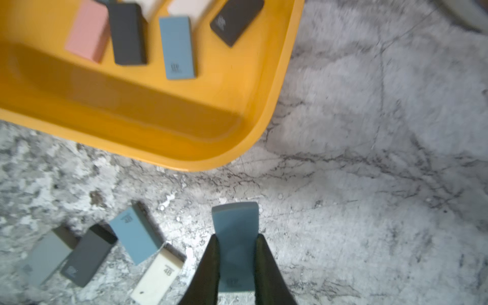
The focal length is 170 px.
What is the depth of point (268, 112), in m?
0.093
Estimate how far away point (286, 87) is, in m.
0.164
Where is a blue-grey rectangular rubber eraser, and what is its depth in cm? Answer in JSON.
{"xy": [139, 238], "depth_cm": 15.1}
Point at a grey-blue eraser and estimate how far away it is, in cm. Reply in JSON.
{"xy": [56, 245], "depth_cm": 14.9}
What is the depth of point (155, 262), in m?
0.152
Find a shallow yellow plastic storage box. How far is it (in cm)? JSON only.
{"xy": [183, 125], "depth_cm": 15.9}
